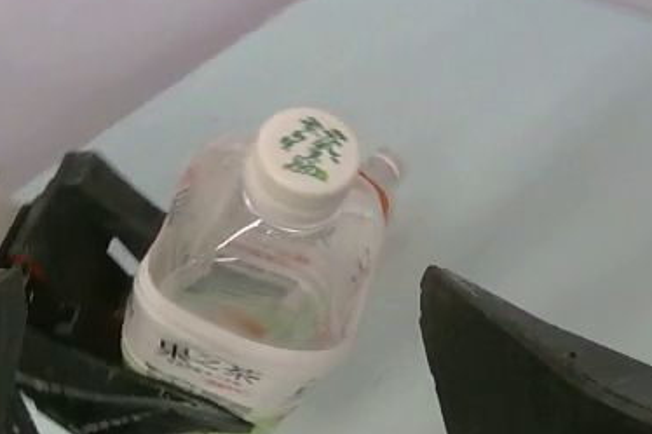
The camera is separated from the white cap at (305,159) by 18.8 centimeters.
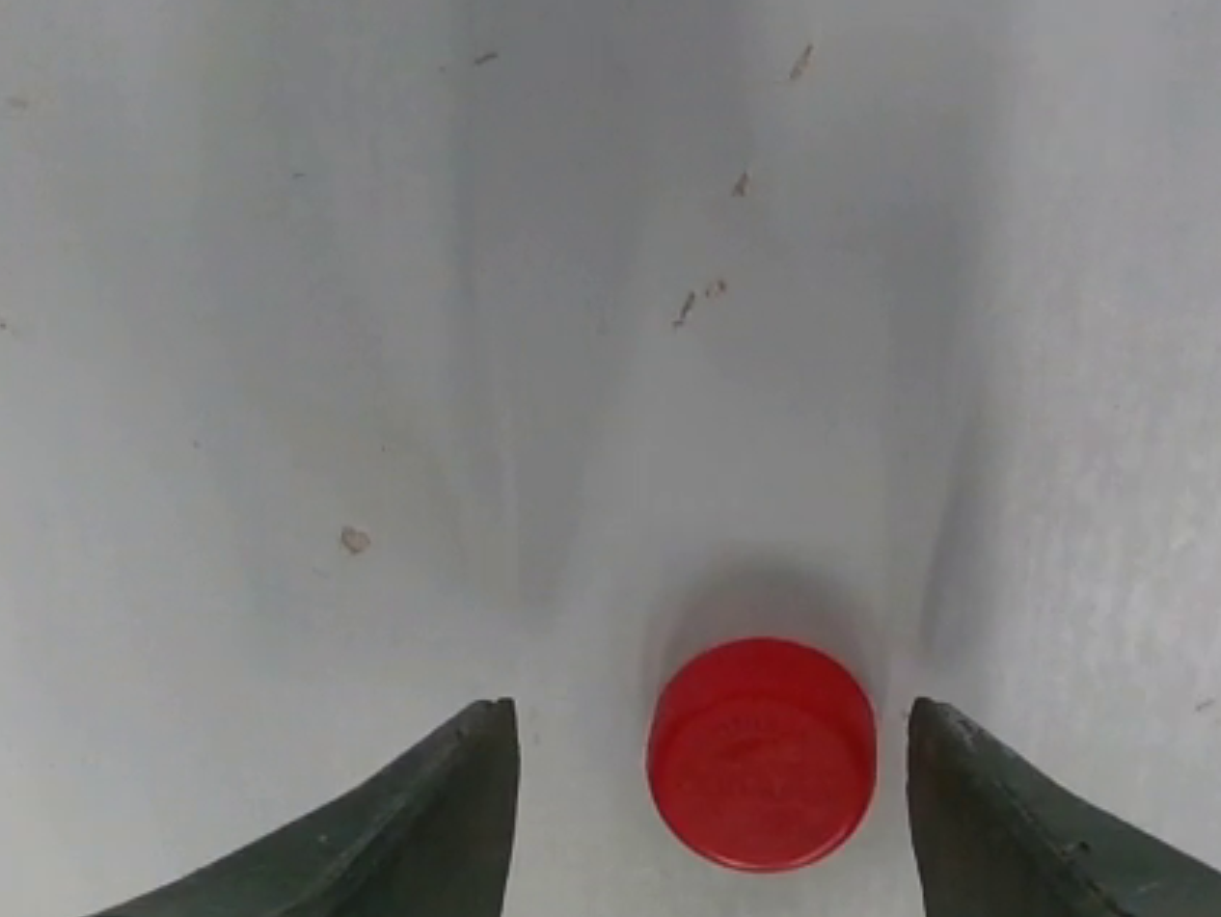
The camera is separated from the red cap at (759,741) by 15.4 centimeters.
